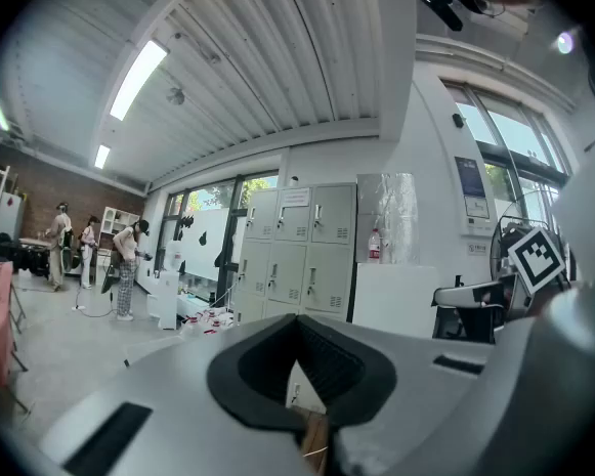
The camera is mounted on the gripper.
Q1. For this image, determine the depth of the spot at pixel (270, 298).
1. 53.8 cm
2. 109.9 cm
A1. 2. 109.9 cm

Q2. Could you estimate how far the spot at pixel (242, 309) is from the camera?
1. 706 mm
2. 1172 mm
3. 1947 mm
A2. 2. 1172 mm

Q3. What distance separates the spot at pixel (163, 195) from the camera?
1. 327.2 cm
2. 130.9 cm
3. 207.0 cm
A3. 1. 327.2 cm

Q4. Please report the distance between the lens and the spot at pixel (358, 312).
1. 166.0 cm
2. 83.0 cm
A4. 2. 83.0 cm

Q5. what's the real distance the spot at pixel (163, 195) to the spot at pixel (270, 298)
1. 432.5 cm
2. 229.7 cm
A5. 1. 432.5 cm

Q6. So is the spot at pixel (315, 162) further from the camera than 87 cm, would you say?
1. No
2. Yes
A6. 2. Yes

